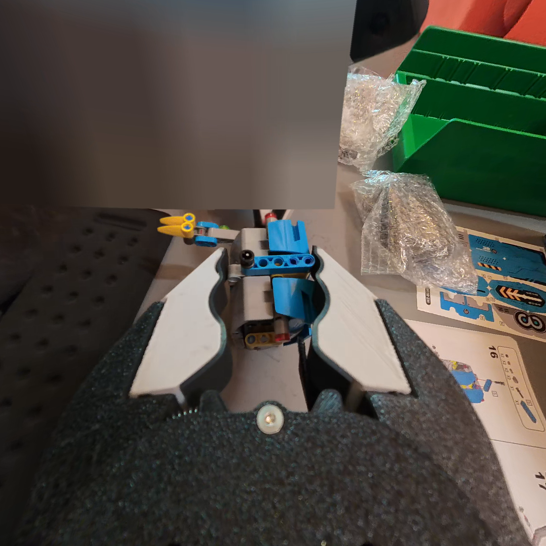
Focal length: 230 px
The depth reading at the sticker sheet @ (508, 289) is 266 mm.
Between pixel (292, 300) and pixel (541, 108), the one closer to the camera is pixel (292, 300).
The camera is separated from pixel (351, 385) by 63 mm.
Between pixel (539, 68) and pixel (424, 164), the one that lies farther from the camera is pixel (539, 68).
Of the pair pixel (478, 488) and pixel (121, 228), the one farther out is pixel (121, 228).
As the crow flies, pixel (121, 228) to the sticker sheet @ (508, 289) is 435 mm.
